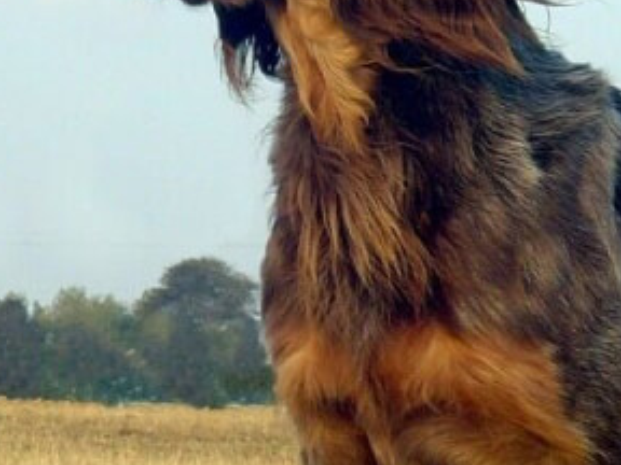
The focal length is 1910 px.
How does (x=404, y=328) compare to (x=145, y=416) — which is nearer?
(x=404, y=328)

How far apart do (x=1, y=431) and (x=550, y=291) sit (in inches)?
685

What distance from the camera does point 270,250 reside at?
4474mm

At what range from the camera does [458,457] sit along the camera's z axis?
420 centimetres

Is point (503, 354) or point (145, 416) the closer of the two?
point (503, 354)

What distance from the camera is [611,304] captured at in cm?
423

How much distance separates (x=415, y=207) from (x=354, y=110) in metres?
0.29

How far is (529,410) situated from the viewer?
13.4 ft

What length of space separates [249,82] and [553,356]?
1.08 m

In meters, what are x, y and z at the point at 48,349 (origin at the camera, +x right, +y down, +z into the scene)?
(-7.61, 3.42, 56.11)

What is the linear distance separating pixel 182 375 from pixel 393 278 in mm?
52202

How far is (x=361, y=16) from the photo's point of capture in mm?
4286

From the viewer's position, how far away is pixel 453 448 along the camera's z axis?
13.7 ft

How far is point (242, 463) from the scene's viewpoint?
58.0 ft

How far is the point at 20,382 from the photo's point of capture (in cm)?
5296

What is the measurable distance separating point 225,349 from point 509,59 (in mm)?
51806

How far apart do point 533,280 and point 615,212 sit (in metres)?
0.42

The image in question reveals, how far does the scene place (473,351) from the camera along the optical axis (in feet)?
13.4

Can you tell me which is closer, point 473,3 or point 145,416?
point 473,3

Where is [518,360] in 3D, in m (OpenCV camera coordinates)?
(0.45, 0.28, 4.09)

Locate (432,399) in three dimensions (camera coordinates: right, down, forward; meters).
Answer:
(0.26, 0.36, 4.14)
